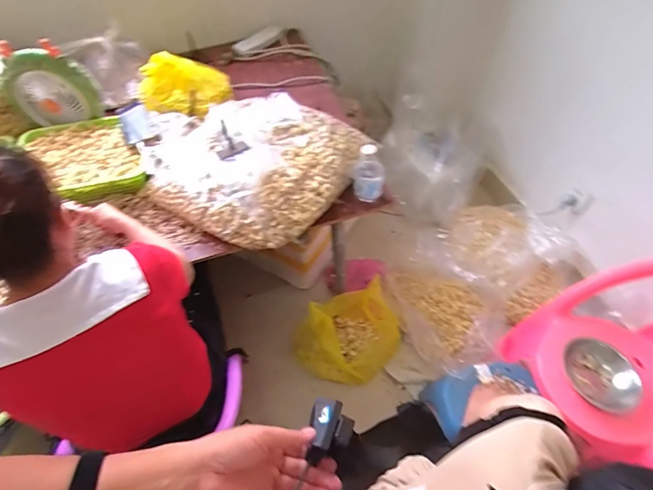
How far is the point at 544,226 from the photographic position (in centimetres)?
134.7

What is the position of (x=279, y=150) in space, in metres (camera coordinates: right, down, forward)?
(-0.113, -0.223, 0.999)

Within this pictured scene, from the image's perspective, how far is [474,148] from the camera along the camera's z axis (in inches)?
61.93

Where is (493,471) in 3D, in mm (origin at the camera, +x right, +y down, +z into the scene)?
(207, 281, 525)

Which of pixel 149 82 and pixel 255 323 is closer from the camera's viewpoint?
pixel 149 82

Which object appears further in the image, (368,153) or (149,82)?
(149,82)

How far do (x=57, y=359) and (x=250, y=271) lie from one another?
0.88m

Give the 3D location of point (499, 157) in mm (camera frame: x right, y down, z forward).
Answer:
(608, -307, 1529)

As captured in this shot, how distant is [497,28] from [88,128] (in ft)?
4.25

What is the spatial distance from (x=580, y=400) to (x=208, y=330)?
90.9cm

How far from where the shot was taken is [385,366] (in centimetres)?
129.6

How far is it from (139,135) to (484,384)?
1120 millimetres

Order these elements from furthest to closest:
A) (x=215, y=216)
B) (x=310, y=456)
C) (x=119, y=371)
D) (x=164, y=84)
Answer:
(x=164, y=84) > (x=215, y=216) > (x=119, y=371) > (x=310, y=456)

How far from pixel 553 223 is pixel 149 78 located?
125.7 centimetres

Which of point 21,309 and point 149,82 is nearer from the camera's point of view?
point 21,309

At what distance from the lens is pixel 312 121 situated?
40.76 inches

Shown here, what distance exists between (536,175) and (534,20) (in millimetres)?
479

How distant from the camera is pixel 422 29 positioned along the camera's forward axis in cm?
145.5

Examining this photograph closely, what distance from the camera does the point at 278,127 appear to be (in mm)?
1009

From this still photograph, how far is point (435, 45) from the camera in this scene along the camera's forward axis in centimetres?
148.6

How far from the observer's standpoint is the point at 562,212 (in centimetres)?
133.6

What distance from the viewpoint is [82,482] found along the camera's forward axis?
0.35 metres

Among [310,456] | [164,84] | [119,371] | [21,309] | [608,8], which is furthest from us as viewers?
[608,8]
